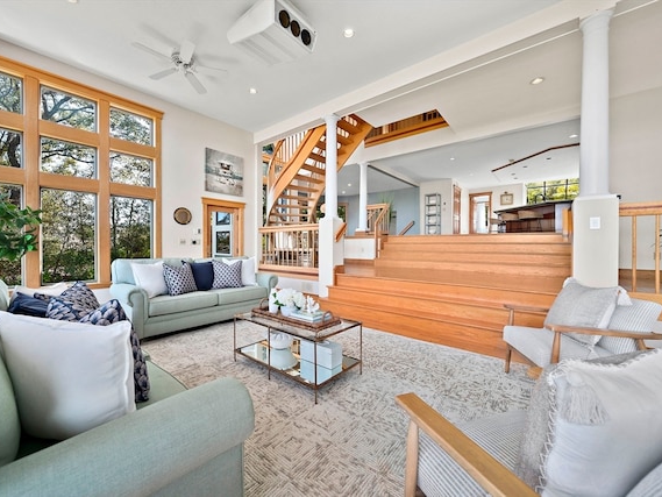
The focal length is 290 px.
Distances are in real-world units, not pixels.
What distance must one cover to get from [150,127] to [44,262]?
2577 millimetres

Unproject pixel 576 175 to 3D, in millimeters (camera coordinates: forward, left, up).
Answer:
(9188, -7390, 2209)

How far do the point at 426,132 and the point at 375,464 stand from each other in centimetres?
615

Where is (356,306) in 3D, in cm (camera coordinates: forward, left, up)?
(420, -35, -83)

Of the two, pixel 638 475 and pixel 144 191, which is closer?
pixel 638 475

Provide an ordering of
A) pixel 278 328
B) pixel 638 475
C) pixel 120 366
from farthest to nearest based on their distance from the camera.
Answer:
pixel 278 328 → pixel 120 366 → pixel 638 475

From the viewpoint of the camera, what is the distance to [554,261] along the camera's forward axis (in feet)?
13.1

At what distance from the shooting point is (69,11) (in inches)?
115

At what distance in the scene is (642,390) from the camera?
2.21 feet

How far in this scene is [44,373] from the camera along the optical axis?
826mm

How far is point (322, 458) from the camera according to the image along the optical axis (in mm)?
1559

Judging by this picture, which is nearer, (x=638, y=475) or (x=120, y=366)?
(x=638, y=475)

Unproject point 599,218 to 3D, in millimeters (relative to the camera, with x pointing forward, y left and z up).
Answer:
(2808, -2466, 277)

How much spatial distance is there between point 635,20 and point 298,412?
483 centimetres

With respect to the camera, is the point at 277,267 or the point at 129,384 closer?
the point at 129,384

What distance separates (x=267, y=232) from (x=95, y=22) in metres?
3.98

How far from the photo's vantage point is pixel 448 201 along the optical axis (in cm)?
963

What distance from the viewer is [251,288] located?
4.26m

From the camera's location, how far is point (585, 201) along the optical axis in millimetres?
2866

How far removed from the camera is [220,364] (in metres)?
2.65

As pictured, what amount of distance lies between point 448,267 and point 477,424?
12.4 feet

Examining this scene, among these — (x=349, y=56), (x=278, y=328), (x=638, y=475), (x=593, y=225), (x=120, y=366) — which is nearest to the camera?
(x=638, y=475)

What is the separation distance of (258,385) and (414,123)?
20.3 feet
